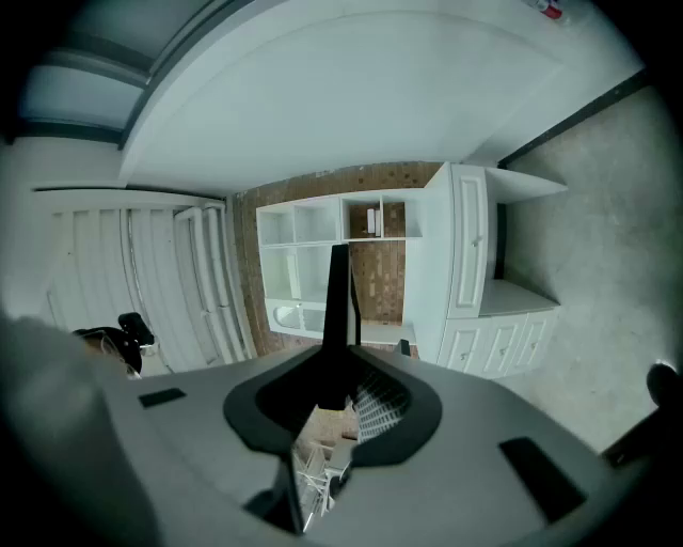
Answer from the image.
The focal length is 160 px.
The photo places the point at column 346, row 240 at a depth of 1.01 metres.
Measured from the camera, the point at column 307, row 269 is 1.28 metres away.
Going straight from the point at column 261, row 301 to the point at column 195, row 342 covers 1.00 metres.
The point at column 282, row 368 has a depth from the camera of 0.07 metres.
